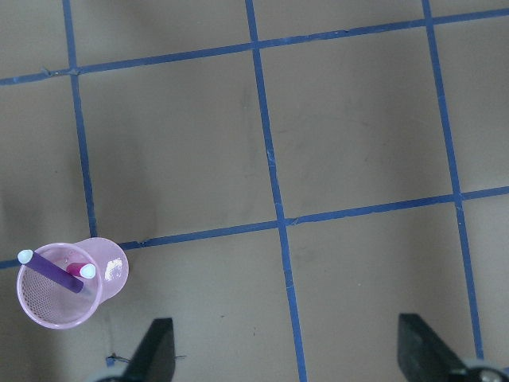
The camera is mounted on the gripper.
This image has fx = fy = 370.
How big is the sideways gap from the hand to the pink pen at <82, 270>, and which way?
Left 18.7 centimeters
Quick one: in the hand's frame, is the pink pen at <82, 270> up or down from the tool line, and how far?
Down 4.5 centimeters
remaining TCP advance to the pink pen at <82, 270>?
20.7 centimeters
